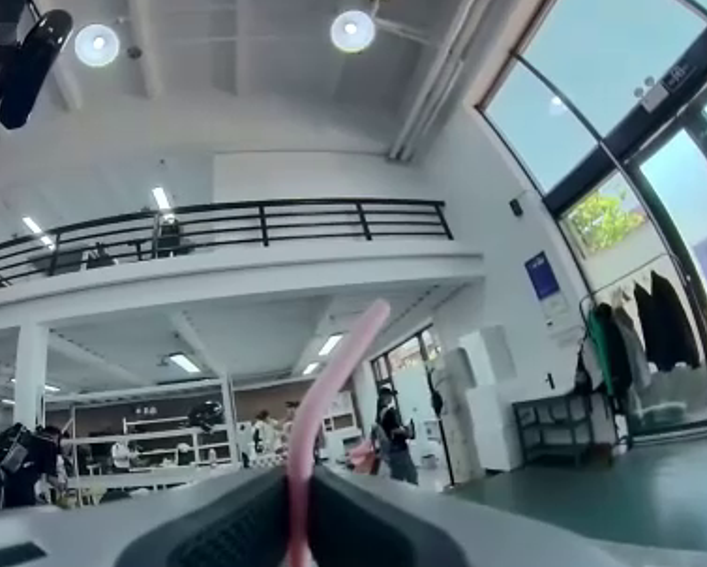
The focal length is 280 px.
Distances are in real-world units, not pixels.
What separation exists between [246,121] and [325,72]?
1532 millimetres

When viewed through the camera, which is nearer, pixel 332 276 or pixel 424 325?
pixel 332 276

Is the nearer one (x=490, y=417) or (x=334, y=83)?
(x=490, y=417)

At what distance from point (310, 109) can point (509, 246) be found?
377.7 centimetres

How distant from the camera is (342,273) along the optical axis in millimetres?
3082

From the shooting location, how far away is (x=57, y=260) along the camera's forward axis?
2305 millimetres

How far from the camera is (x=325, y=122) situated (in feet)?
14.908

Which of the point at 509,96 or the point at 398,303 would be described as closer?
the point at 509,96

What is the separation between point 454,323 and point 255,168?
3.820m

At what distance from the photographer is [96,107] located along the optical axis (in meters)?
3.362

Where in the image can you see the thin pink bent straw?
[300,558]

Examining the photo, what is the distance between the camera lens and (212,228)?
3.235 m

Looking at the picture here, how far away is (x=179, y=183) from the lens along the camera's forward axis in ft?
15.777

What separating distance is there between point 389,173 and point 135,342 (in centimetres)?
484.7

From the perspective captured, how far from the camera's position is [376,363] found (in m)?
6.781

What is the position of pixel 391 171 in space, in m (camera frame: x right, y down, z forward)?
(0.642, -1.845, 4.671)

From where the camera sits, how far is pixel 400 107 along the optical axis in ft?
16.595

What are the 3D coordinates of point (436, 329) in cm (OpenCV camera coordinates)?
(144.6, 77.3, 488.1)
